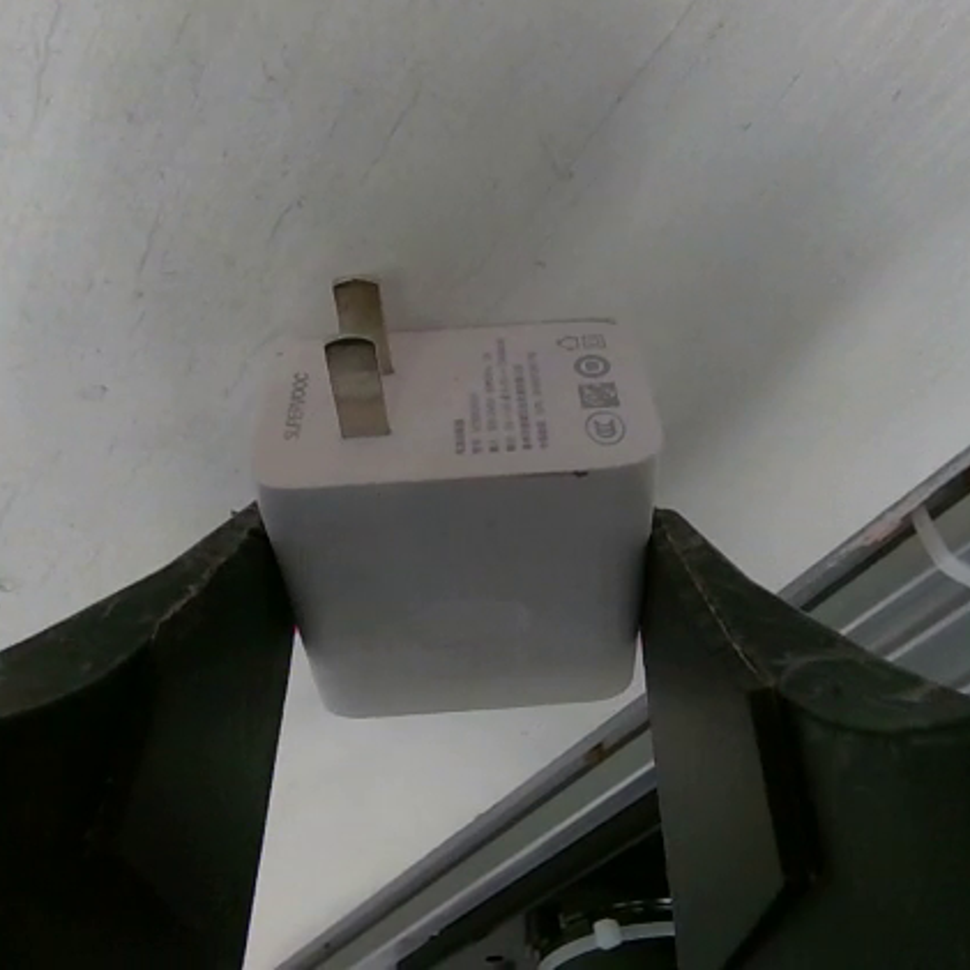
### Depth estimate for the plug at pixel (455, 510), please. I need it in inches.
Somewhere near 4.6 in.

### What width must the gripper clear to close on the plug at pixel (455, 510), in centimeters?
Roughly 5.2 cm.

